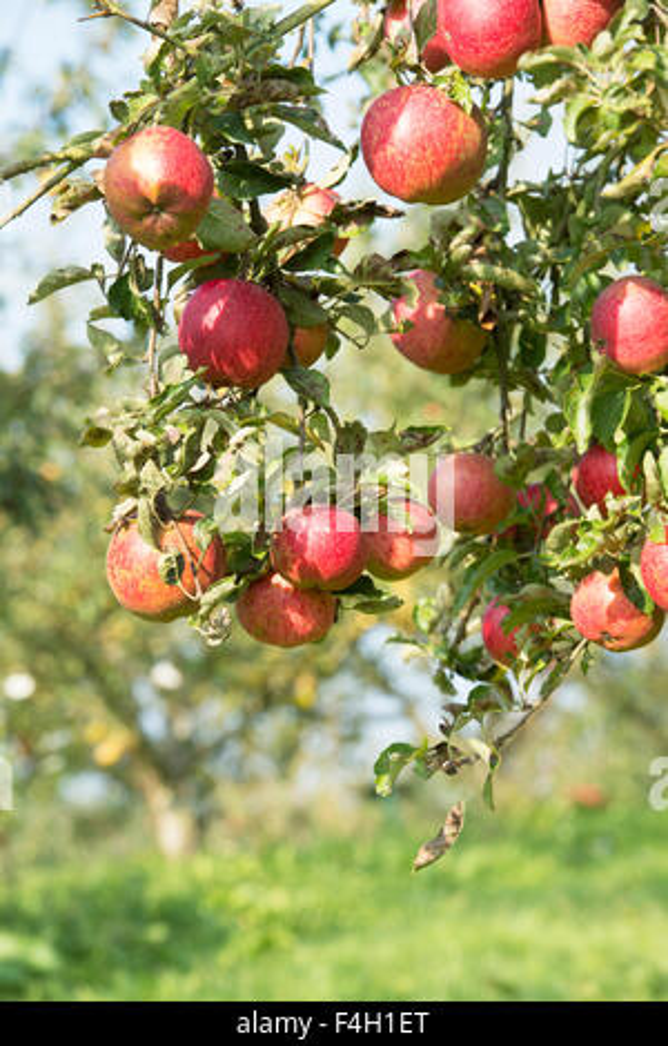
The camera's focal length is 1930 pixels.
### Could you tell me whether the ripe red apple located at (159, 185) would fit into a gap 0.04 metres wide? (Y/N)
N.

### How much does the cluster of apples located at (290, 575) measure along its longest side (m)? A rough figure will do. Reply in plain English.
From one end to the other, the cluster of apples located at (290, 575) is roughly 0.2 metres.

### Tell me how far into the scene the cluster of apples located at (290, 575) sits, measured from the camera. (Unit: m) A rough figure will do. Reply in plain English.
The cluster of apples located at (290, 575) appears at a camera distance of 1.3 metres.

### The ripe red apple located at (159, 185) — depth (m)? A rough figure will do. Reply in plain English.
The distance from the camera to the ripe red apple located at (159, 185) is 1.1 metres.

